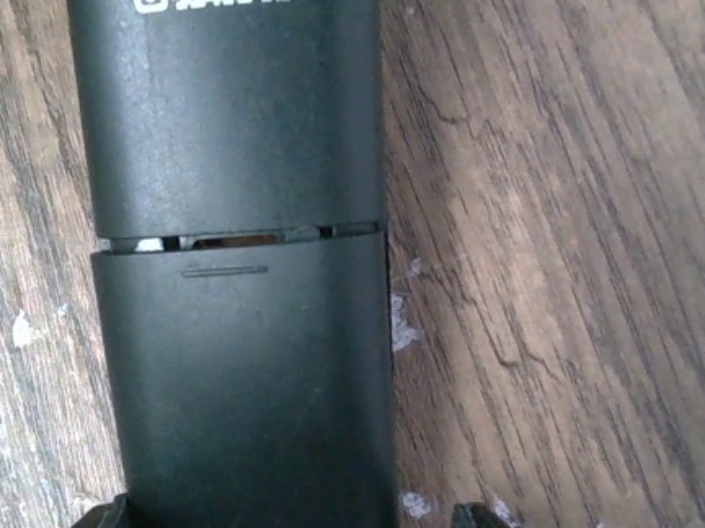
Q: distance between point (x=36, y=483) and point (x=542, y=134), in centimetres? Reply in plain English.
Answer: approx 10.8 cm
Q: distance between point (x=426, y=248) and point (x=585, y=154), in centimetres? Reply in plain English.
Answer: approx 3.4 cm
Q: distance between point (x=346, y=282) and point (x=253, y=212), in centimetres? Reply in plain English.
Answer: approx 1.5 cm
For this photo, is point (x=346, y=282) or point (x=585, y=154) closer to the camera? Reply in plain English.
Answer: Point (x=346, y=282).
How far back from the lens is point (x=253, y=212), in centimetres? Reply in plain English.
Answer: I'd estimate 7.9 cm.
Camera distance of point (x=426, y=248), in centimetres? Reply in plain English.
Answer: About 11.4 cm from the camera.
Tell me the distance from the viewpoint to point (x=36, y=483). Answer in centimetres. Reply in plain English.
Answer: It's roughly 10.2 cm from the lens.
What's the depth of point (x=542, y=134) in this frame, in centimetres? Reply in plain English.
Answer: I'd estimate 12.0 cm.
